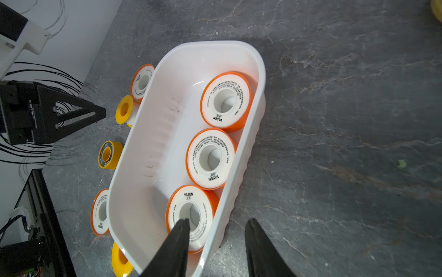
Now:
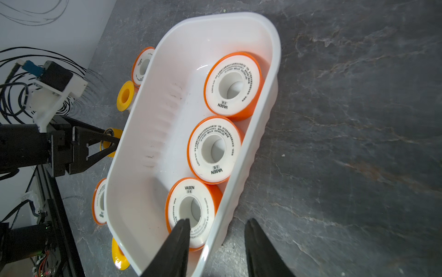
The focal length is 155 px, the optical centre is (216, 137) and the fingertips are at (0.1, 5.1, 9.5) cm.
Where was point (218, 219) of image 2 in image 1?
[216, 222]
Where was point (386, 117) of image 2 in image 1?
[354, 127]
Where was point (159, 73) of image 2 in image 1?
[159, 89]
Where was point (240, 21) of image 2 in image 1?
[230, 48]
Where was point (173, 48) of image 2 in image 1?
[172, 67]
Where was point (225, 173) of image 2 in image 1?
[221, 180]
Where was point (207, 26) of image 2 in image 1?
[203, 50]
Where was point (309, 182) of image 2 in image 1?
[295, 185]
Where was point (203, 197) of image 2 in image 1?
[202, 203]
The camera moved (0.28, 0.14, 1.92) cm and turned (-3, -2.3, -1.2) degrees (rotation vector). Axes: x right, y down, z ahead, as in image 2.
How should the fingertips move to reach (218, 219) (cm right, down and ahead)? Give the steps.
Same point in image 1: (216, 222)
Lens distortion: small
With the camera's turn undone = (216, 222) rotated by (3, 2.3, 1.2) degrees = (220, 212)
Parallax in y = 212 - 219 = -7 px, too small to triangulate
Depth by eye ≈ 11.6 cm
Right of the camera ≈ 0.2 cm
Down from the camera ≈ 5.7 cm
From the fingertips = (right, down, depth) - fingertips = (0.2, 5.7, 11.6) - (0.1, 5.1, 9.5) = (0.1, 0.6, 2.1) cm
Between the fingers? no
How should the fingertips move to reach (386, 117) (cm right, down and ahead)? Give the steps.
Same point in image 1: (354, 127)
Lens distortion: small
With the camera's turn undone = (354, 127) rotated by (3, 2.3, 1.2) degrees = (367, 121)
Parallax in x = 367 - 386 = -19 px
Pixels from centre = 367 - 216 = 151 px
Depth = (focal length × move right - pixels from centre × move ahead) / parallax = (155 × 0.28 - 151 × 1.92) / (-19) = (43.4 - 289.92) / (-19) = -246.52 / (-19) = 13.0 cm
Right of the camera = (x - centre x) × depth / focal length = (386 - 216) × 13.0 / 155 = 14.3 cm
Down from the camera = (y - centre y) × depth / focal length = (117 - 137) × 13.0 / 155 = -1.7 cm
From the fingertips = (right, down, depth) - fingertips = (14.3, -1.7, 13.0) - (0.1, 5.1, 9.5) = (14.2, -6.8, 3.5) cm
Between the fingers? no
